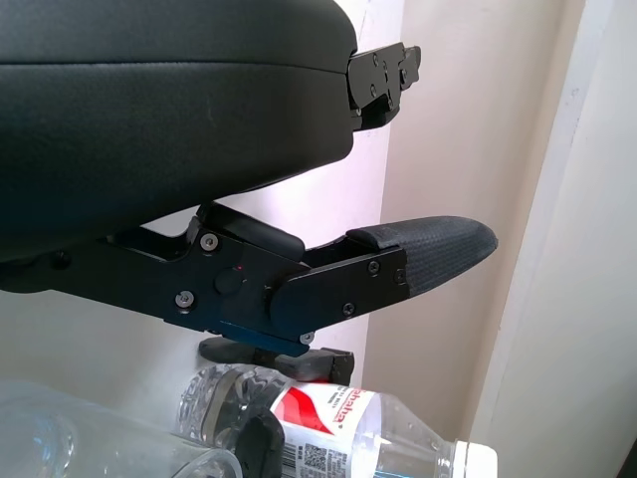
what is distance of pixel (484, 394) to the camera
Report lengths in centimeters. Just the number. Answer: 57.8
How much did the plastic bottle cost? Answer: I can't tell what the bottle cost from this photo.
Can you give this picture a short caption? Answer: Robot hand beside a clear plastic bottle
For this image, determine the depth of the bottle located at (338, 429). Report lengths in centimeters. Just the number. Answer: 18.2
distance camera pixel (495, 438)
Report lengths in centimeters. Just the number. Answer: 68.9
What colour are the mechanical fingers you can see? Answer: The mechanical fingers are black.
